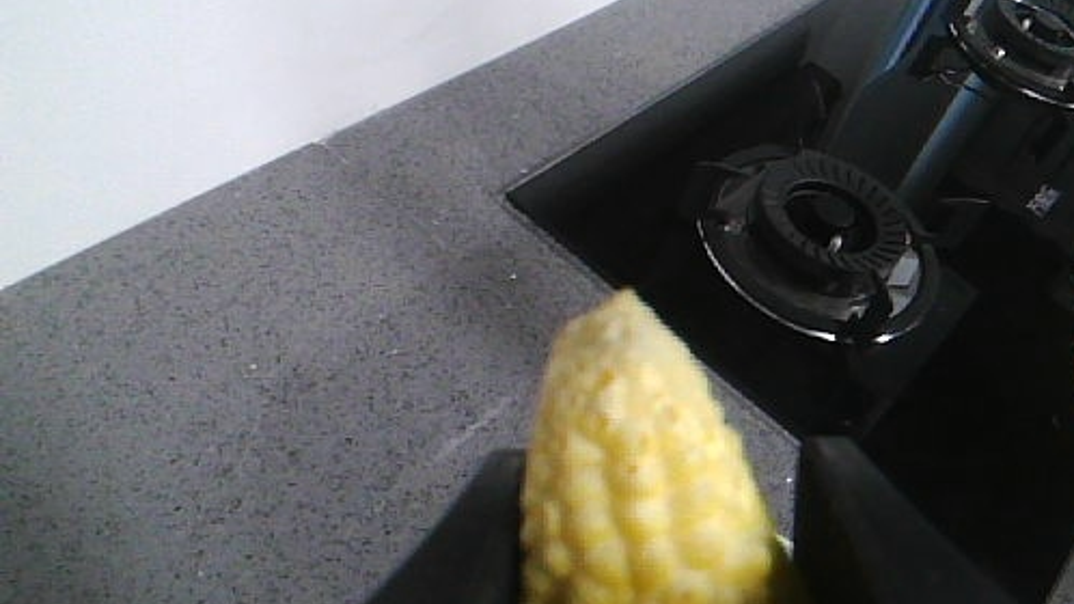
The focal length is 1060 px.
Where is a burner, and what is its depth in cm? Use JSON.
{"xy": [822, 249], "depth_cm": 69.4}
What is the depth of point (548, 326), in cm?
62.9
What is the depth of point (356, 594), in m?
0.488
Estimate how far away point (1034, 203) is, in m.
0.859
